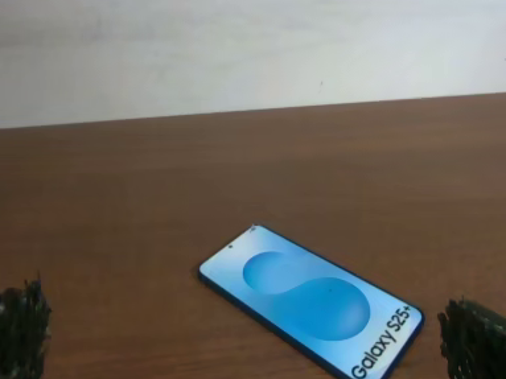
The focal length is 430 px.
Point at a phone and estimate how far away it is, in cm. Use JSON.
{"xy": [345, 321], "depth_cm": 29.1}
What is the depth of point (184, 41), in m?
0.575
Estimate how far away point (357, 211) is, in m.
0.407
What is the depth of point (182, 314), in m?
0.313
